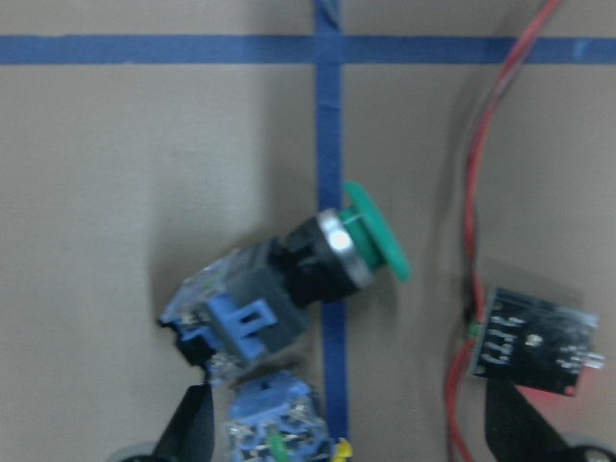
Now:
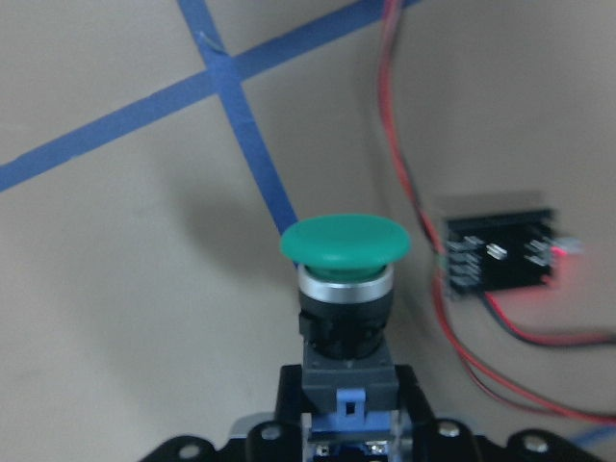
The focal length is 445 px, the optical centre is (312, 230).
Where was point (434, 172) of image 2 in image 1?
[492, 235]
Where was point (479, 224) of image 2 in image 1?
[524, 303]
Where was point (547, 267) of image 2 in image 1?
[570, 375]
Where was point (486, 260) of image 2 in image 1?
[520, 342]
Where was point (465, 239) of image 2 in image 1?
[508, 313]
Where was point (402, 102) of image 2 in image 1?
[489, 152]
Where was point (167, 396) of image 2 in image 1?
[108, 374]
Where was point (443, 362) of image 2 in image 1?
[425, 439]
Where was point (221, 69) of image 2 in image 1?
[328, 43]
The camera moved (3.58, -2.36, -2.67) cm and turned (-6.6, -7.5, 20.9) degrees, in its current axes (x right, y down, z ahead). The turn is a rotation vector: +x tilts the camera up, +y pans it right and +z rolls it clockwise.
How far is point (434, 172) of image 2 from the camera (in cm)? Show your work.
In image 1: (492, 235)
Lens distortion: small
Without the rotation = (492, 235) rotated by (6.6, 7.5, -20.9) degrees = (545, 102)
Shift in x = 545 - 434 = 111 px
Pixels from centre = 545 - 312 = 233 px
Depth = (focal length * move right - pixels from centre * move ahead) / shift = (445 * 3.58 - 233 * (-2.67)) / 111 = (1593.1 - (-622.11)) / 111 = 2215.21 / 111 = 20.0 cm
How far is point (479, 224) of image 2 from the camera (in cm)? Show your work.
In image 1: (524, 303)
Lens distortion: small
Without the rotation = (524, 303) rotated by (6.6, 7.5, -20.9) degrees = (603, 159)
Shift in x = 603 - 479 = 124 px
Pixels from centre = 603 - 312 = 291 px
Depth = (focal length * move right - pixels from centre * move ahead) / shift = (445 * 3.58 - 291 * (-2.67)) / 124 = (1593.1 - (-776.97)) / 124 = 2370.07 / 124 = 19.1 cm
